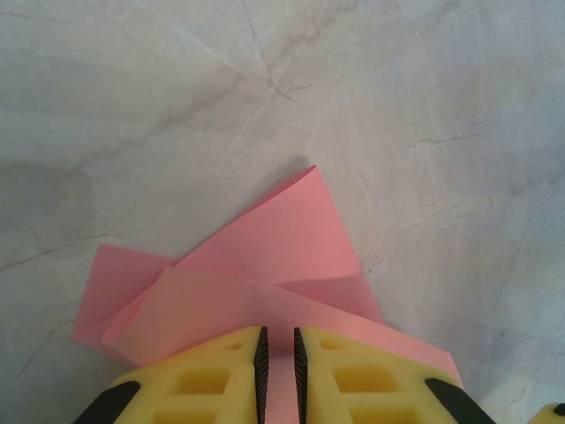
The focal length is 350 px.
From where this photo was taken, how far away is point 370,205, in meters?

0.125 meters.

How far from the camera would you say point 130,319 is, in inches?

2.9 inches.

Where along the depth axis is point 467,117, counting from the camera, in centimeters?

16.8 centimeters.

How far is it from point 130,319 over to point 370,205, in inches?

3.4 inches.

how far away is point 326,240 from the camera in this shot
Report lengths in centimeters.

10.7 centimeters.

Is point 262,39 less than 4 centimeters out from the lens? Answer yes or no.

No.

